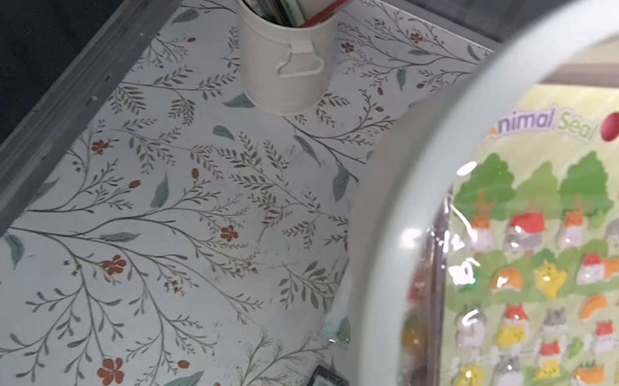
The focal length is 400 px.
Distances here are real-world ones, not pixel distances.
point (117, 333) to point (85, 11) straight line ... 32.5 centimetres
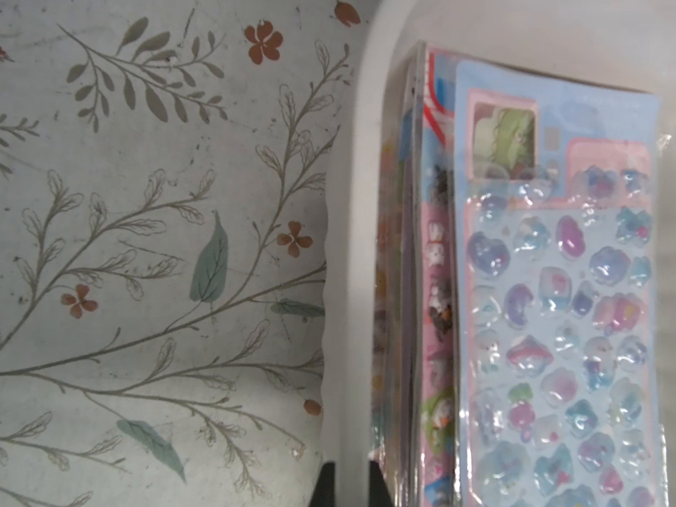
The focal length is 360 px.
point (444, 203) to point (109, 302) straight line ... 13.2 centimetres
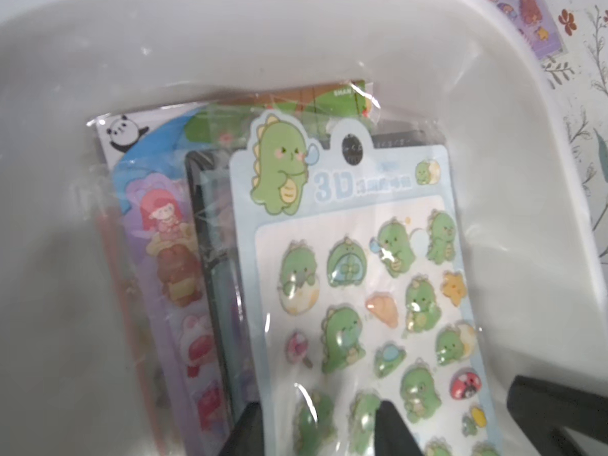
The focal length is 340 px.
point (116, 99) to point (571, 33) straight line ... 28.0 centimetres
